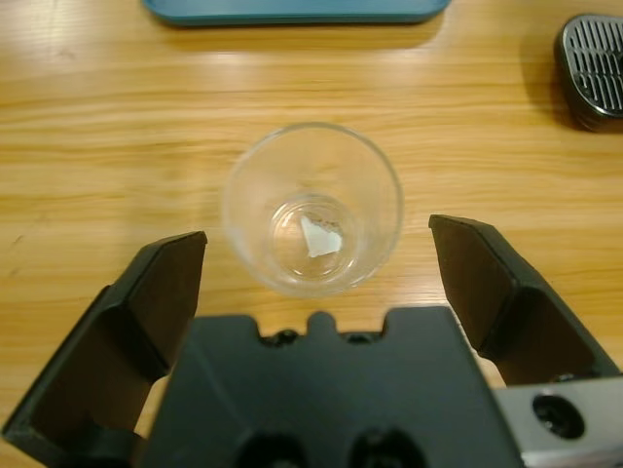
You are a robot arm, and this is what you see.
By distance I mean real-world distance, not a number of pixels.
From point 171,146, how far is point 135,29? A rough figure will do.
Roughly 100 mm.

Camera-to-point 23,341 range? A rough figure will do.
Roughly 183 mm.

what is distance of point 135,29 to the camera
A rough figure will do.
Roughly 213 mm.

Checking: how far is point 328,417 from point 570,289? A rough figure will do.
Roughly 230 mm.

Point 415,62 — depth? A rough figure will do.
Roughly 215 mm.

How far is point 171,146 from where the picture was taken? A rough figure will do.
Roughly 202 mm.

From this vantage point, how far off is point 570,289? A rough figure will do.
Roughly 196 mm.

